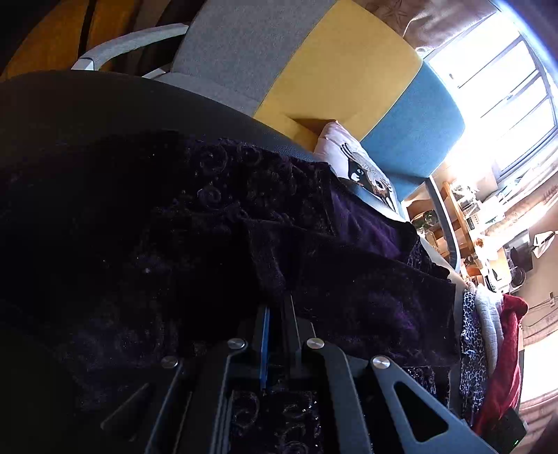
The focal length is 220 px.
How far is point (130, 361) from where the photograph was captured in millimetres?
90

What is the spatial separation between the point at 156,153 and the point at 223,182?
0.062 metres

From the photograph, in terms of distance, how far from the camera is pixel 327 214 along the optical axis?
18.2 cm

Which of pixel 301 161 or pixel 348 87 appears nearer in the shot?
pixel 301 161

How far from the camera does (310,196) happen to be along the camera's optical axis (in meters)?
0.184

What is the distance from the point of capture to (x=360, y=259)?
6.52 inches

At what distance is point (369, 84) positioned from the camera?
0.537 m

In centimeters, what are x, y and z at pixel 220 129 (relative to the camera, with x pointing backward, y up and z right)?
(-19.5, 11.5, -5.7)

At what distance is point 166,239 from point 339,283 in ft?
0.422

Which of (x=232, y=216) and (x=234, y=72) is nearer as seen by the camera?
(x=232, y=216)

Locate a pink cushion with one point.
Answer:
(359, 168)

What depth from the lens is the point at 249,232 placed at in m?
0.135

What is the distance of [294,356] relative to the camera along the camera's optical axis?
7.3cm

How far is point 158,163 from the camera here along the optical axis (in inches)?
5.49

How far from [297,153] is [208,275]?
18.0 cm

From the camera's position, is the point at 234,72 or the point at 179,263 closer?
the point at 179,263

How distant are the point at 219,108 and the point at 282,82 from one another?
525 millimetres

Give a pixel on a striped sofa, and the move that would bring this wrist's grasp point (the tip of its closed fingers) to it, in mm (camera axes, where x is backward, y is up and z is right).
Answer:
(334, 73), offset (-398, 584, 197)

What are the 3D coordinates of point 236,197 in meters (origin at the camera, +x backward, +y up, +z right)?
(-0.160, 0.033, -0.029)
